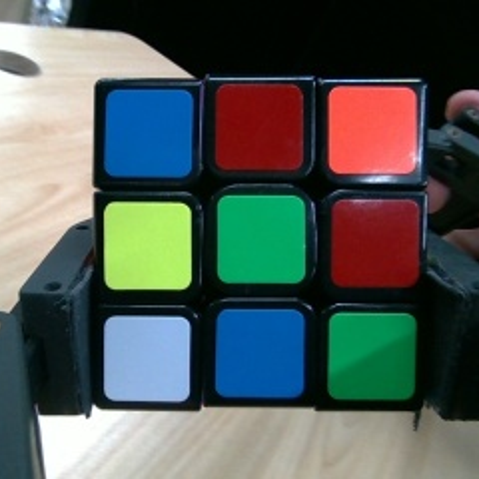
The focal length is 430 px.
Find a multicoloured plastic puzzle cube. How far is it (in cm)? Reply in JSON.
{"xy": [260, 172], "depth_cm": 7.9}
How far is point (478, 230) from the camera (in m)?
0.199
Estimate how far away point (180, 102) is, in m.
0.079
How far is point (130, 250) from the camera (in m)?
0.082
